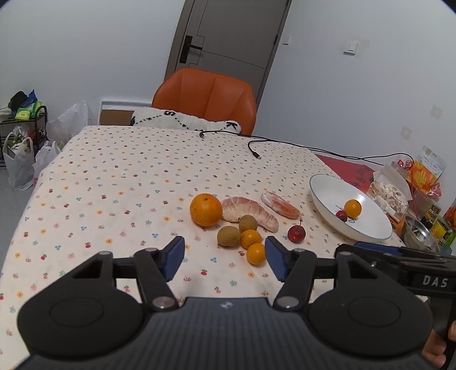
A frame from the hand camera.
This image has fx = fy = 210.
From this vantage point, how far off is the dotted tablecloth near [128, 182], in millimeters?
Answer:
298 millimetres
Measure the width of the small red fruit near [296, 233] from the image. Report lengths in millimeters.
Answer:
27 millimetres
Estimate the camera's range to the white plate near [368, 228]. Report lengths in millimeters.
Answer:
361 millimetres
